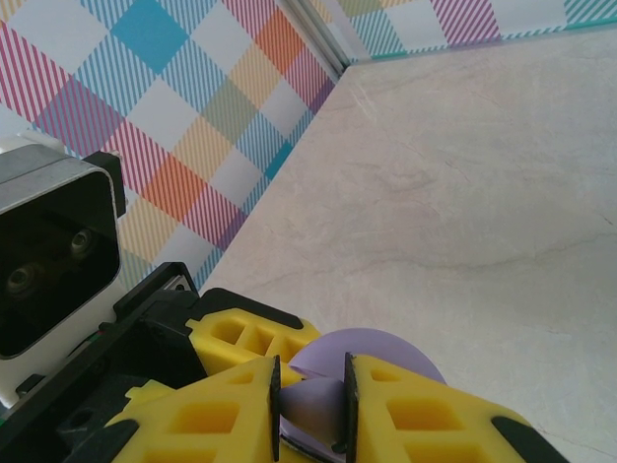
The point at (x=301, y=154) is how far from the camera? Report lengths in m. 0.71 metres
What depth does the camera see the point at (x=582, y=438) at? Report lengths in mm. 283 millimetres
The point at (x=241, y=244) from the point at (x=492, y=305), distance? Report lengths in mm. 423 millimetres
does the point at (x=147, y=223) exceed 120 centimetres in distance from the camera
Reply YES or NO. NO
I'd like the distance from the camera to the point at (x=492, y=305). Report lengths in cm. 37 centimetres
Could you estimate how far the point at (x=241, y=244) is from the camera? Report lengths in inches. 27 inches
